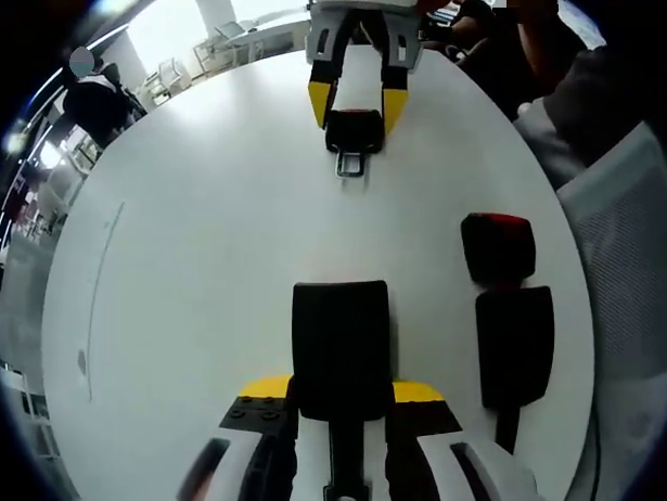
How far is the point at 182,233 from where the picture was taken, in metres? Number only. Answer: 0.180
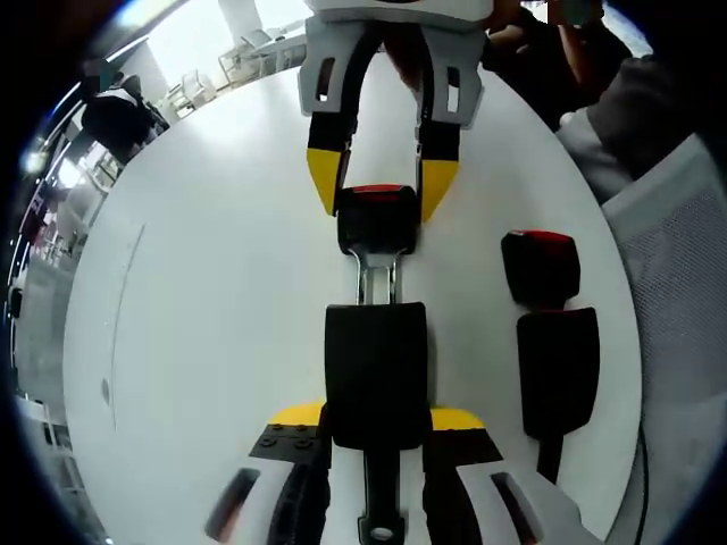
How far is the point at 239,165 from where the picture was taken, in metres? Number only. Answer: 0.204
